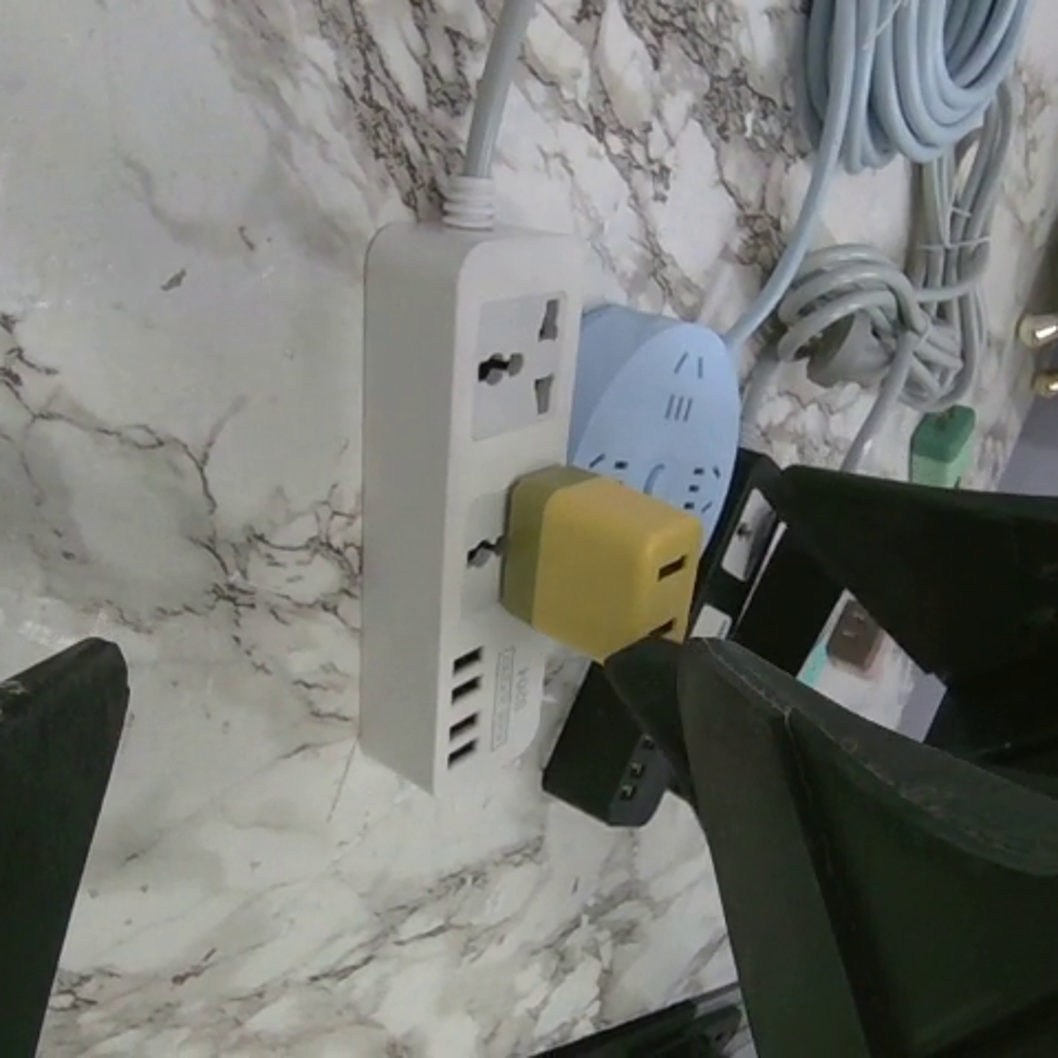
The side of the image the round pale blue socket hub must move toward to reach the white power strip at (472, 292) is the left.
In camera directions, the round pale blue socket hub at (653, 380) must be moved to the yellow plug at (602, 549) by 24 millimeters left, 51 millimeters down and 53 millimeters back.
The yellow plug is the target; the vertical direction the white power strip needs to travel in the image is down.
